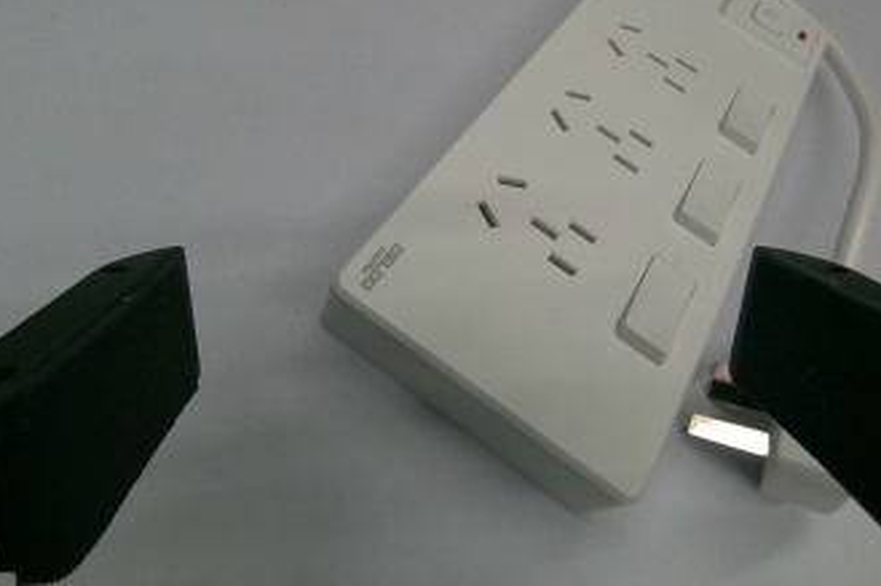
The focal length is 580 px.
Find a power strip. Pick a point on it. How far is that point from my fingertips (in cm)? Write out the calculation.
Where the fingertips would meet: pixel (477, 275), depth ≈ 11.2 cm
Power strip: pixel (526, 295), depth ≈ 14.6 cm
Forward = object depth - fingertip depth = 14.6 - 11.2 = 3.4 cm
Right of the fingertips ≈ 1.5 cm
Down from the fingertips ≈ 0.6 cm
Total distance = √(forward² + right² + down²) = √(3.4² + 1.5² + 0.6²) = 3.8 cm
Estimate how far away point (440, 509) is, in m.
0.142
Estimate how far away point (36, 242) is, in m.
0.149
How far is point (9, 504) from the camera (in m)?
0.058
